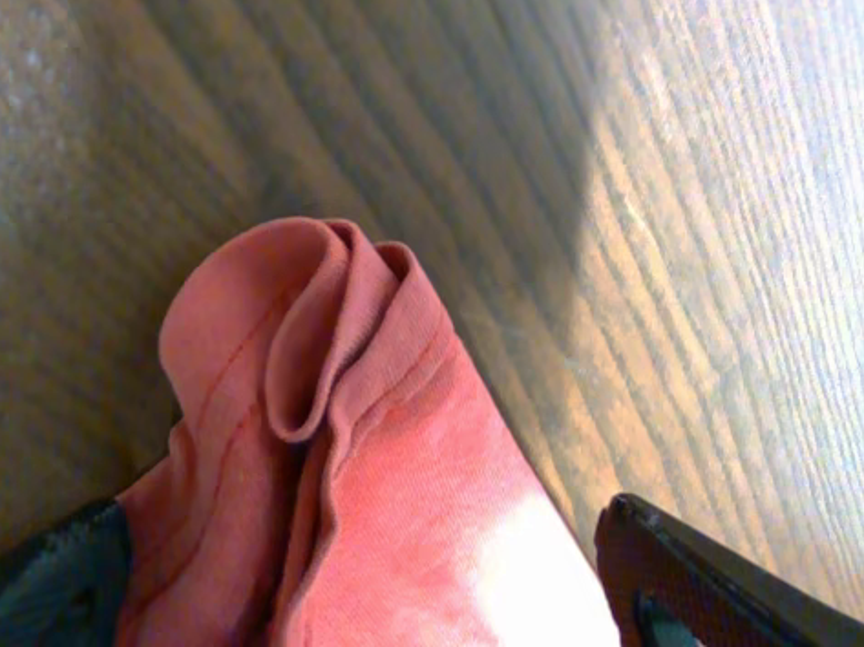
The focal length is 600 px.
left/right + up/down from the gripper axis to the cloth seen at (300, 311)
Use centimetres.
0.9cm left / 3.1cm up

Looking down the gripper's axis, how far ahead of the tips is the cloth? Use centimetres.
~1.6cm

